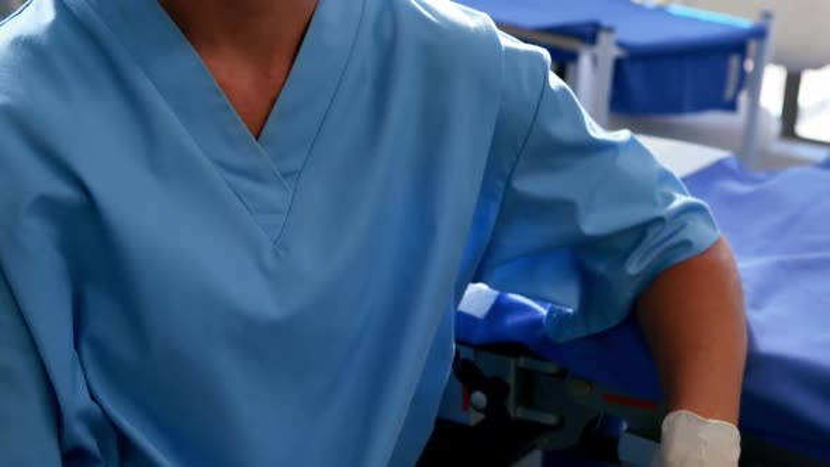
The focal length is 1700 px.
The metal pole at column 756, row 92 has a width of three centimetres.
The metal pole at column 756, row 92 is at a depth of three hundred seventy-three centimetres.
